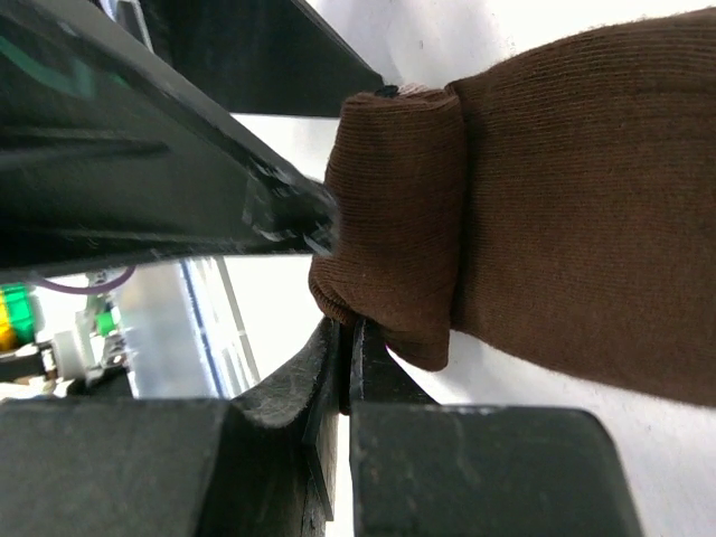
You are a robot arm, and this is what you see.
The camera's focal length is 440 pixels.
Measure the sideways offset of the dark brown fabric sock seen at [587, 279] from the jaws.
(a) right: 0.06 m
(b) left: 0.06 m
a
